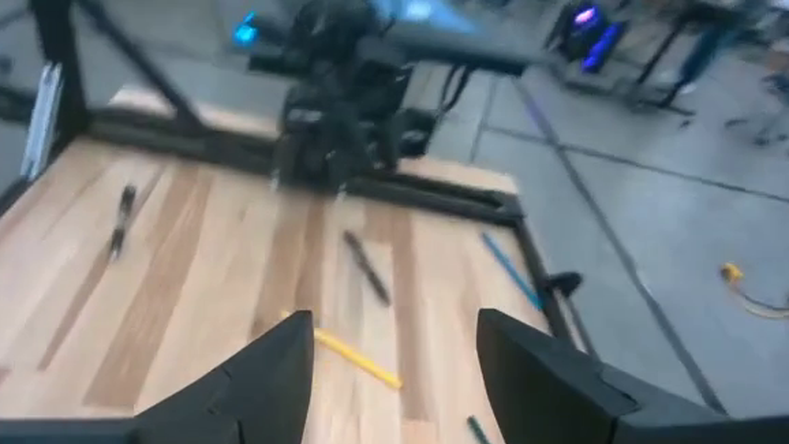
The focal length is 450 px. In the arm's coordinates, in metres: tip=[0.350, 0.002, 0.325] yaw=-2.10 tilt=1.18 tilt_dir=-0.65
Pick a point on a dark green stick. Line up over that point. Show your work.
Dark green stick: at (471, 418)
Going straight down, the gripper lands: below the picture
Offset right in the picture: about 0.224 m
Offset up in the picture: about 0.156 m
Picture right, in the arm's axes = (cos(yaw), sin(yaw)) = (cos(-2.10), sin(-2.10)) = (-0.505, -0.863)
Picture up, in the arm's axes = (-sin(yaw), cos(yaw)) = (0.863, -0.505)
Move = offset right * picture right + offset up * picture up = 0.224 * (-0.505, -0.863) + 0.156 * (0.863, -0.505) = (0.022, -0.272) m
Goal = tip + move = (0.350, 0.002) + (0.022, -0.272) = (0.372, -0.270) m
Length of the move = sqrt(0.022^2 + (-0.272)^2) = 0.273 m
Lined up to begin with (within 0.02 m)? 0.273 >= 0.02, so no
